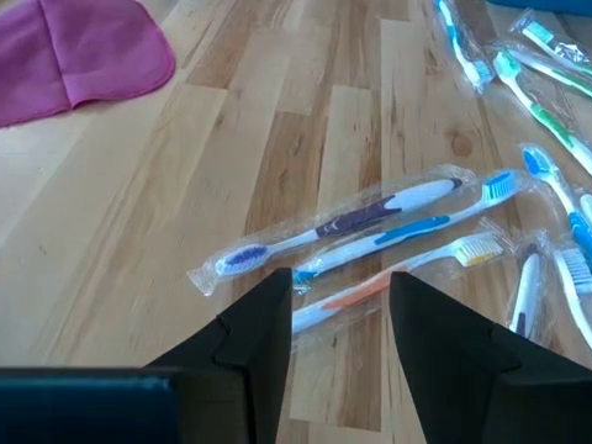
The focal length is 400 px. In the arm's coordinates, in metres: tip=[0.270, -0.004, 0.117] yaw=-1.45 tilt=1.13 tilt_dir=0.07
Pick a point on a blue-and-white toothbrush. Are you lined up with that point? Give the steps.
Blue-and-white toothbrush: at (407, 231)
Spot straight below the gripper: (306, 426)
Error right in the image ≈ 0.064 m
Error up in the image ≈ 0.113 m
Image right, in the arm's axes = (cos(yaw), sin(yaw)) = (cos(-1.45), sin(-1.45)) = (0.121, -0.993)
Image up, in the arm's axes = (-sin(yaw), cos(yaw)) = (0.993, 0.121)
Move = error right × image right + error up × image up = 0.064 × (0.121, -0.993) + 0.113 × (0.993, 0.121) = (0.120, -0.050) m
New position = tip + move = (0.270, -0.004) + (0.120, -0.050) = (0.390, -0.054) m
Length of the move = √(0.120² + (-0.050)²) = 0.130 m
Lined up (within 0.02 m)? 0.130 ≥ 0.02, so no
